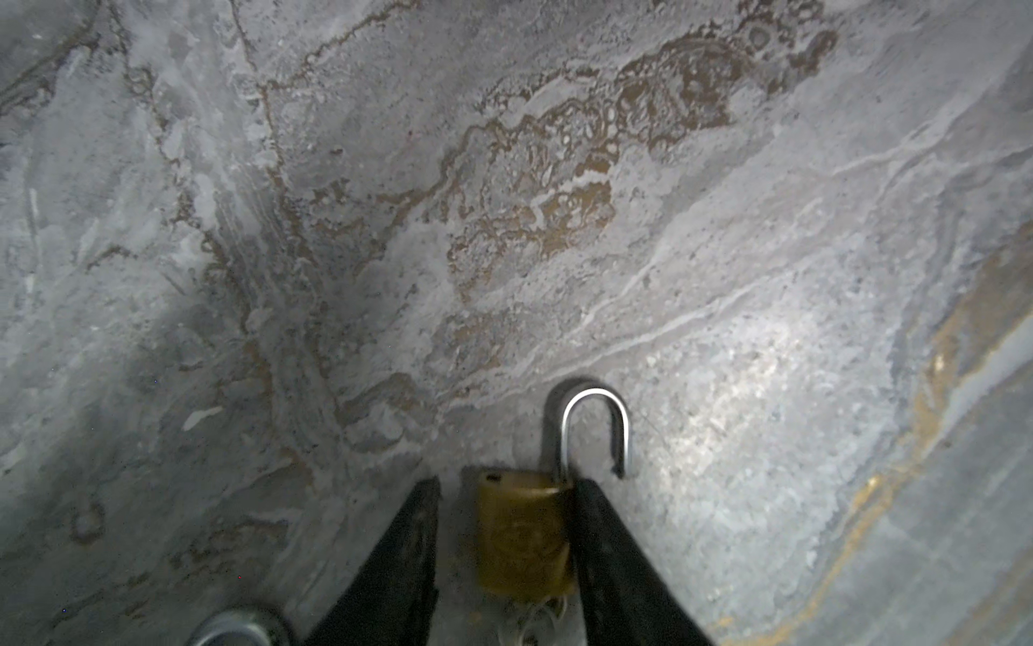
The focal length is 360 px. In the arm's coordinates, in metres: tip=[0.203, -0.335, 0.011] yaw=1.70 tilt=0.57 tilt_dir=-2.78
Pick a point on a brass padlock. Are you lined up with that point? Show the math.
Brass padlock: pixel (522, 537)
Spot straight below the gripper: (504, 511)
Error right in the picture ≈ 0.005 m
Error up in the picture ≈ -0.004 m
Picture right, in the arm's axes = (cos(yaw), sin(yaw)) = (cos(1.70), sin(1.70)) = (-0.129, 0.992)
Picture up, in the arm's axes = (-sin(yaw), cos(yaw)) = (-0.992, -0.129)
Move = error right · picture right + error up · picture up = 0.005 · (-0.129, 0.992) + (-0.004) · (-0.992, -0.129) = (0.003, 0.005) m
Target = tip + move = (0.203, -0.335) + (0.003, 0.005) = (0.206, -0.330) m
Distance to move = √(0.003² + 0.005²) = 0.006 m
Lined up (within 0.02 m)? 0.006 < 0.02, so yes
